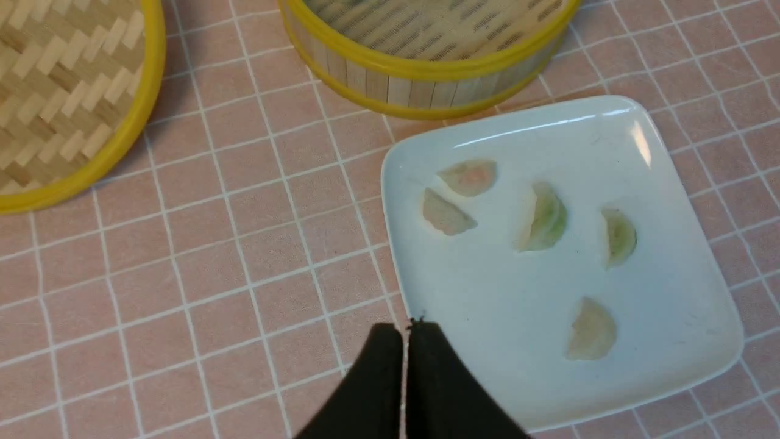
Q1. In the real world, how long is the small whitish dumpling at (470, 175) in mm?
A1. 42 mm

Q2. Looking at the picture, what's the actual width of the plate at (499, 294) in mm?
A2. 239 mm

Q3. What's the minimum gripper opening that fits around the small whitish dumpling at (470, 175) in mm?
A3. 29 mm

Q4. How far does the plate at (499, 294) lie from the point of view of this shot in mm?
A4. 416 mm

Q5. What distance separates the small whitish dumpling at (470, 175) from the plate at (499, 294) in mm?
A5. 98 mm

